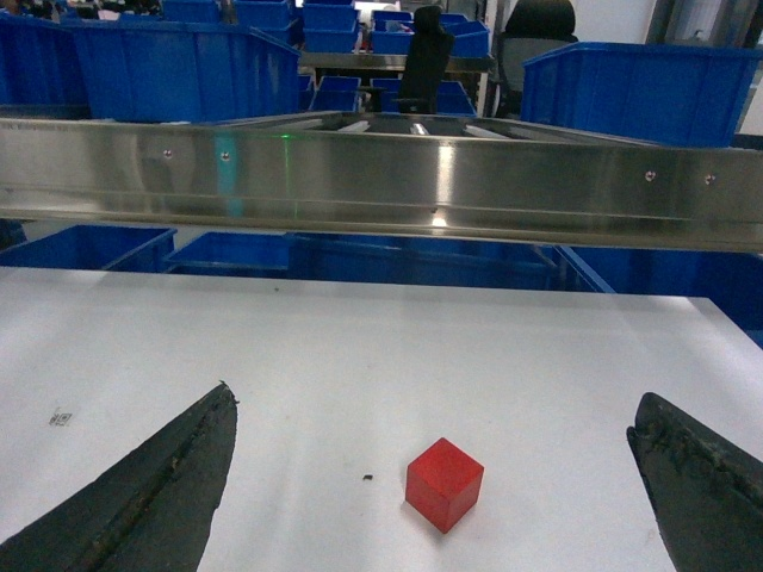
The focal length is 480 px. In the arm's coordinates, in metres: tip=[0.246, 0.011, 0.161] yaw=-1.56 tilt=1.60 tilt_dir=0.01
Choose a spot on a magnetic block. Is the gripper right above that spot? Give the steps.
Magnetic block: pixel (444, 484)
Where the gripper would land: below the picture
Error right in the picture: about 0.024 m
Error up in the picture: about 0.124 m
Picture right, in the arm's axes = (cos(yaw), sin(yaw)) = (cos(-1.56), sin(-1.56)) = (0.011, -1.000)
Picture up, in the arm's axes = (-sin(yaw), cos(yaw)) = (1.000, 0.011)
Move = error right * picture right + error up * picture up = 0.024 * (0.011, -1.000) + 0.124 * (1.000, 0.011) = (0.124, -0.023) m
New position = tip + move = (0.246, 0.011) + (0.124, -0.023) = (0.370, -0.012) m
Length of the move = sqrt(0.124^2 + (-0.023)^2) = 0.126 m
Lined up (within 0.02 m)? 0.126 >= 0.02, so no
